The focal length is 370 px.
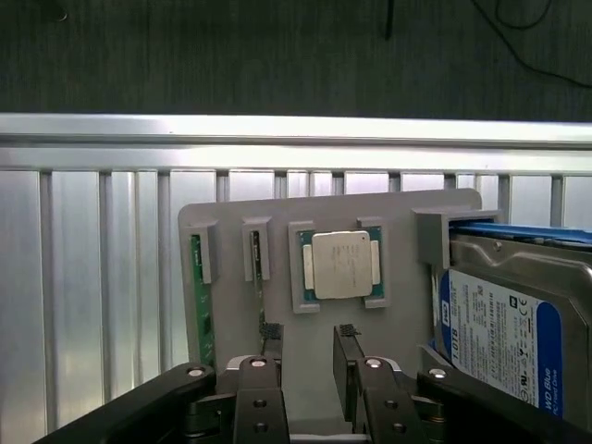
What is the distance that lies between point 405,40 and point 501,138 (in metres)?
1.007

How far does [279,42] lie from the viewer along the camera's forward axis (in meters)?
1.084

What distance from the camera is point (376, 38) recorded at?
3.608 feet

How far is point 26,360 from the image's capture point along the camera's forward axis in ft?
0.807

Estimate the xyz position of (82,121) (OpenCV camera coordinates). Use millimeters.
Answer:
(-143, -70, 243)

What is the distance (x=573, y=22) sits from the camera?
1143 mm

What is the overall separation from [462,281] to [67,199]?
0.839 ft

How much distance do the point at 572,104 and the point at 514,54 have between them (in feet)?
0.809

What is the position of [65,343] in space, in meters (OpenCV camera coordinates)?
(-0.158, 0.081, 0.247)

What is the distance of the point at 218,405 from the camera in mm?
95

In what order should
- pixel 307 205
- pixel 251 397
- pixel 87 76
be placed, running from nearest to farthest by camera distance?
pixel 251 397 < pixel 307 205 < pixel 87 76

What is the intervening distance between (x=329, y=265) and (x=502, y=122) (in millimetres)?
162

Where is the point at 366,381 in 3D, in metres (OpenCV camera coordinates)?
(0.019, 0.041, 0.097)

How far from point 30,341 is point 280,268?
178 millimetres

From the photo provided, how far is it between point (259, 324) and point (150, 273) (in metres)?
0.082

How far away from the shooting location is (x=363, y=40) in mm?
1098

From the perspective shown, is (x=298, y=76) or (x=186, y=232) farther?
(x=298, y=76)

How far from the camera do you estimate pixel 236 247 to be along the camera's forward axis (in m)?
0.245

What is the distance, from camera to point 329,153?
0.254m

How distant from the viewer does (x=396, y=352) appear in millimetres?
254

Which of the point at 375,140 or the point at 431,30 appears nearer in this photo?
the point at 375,140

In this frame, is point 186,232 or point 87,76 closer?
point 186,232

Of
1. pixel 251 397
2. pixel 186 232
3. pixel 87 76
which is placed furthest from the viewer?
pixel 87 76
